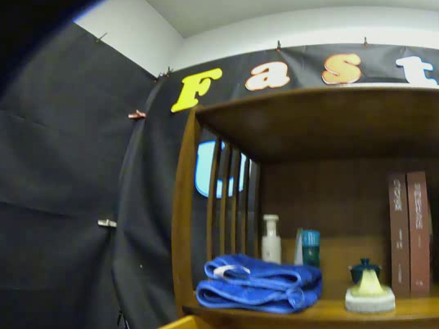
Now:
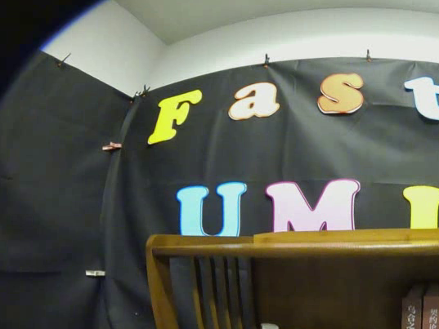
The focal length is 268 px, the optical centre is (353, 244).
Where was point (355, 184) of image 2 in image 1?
hidden
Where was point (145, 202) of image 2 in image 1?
[164, 161]
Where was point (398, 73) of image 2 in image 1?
[391, 54]
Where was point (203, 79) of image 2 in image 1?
[222, 61]
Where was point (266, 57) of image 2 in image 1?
[278, 43]
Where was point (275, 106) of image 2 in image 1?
[285, 79]
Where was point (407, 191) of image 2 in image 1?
hidden
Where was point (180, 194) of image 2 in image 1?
[198, 149]
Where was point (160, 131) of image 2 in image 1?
[183, 101]
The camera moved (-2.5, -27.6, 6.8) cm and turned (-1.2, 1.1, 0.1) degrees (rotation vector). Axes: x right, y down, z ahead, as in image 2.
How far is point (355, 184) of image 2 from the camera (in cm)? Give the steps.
Match in image 1: hidden, so can't triangulate
Depth by eye ≈ 92.2 cm
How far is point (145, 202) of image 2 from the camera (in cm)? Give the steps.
Match in image 1: (164, 161)
Lens distortion: too large to triangulate
Depth by eye ≈ 89.4 cm
